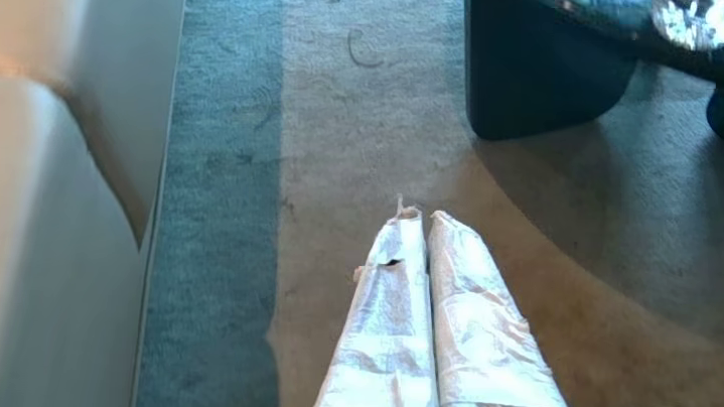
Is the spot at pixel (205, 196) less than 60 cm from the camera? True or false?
false
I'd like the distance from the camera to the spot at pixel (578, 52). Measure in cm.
90.8 cm
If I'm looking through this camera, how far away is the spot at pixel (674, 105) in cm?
107.1 cm
